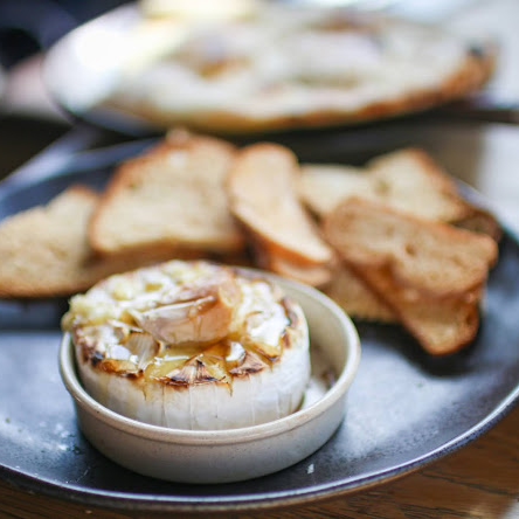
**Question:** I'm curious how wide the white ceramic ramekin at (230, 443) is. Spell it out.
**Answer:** four inches

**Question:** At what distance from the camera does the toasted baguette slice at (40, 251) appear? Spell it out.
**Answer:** twenty-five inches

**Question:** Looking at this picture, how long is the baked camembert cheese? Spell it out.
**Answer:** four inches

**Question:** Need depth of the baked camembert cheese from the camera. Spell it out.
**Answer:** nineteen inches

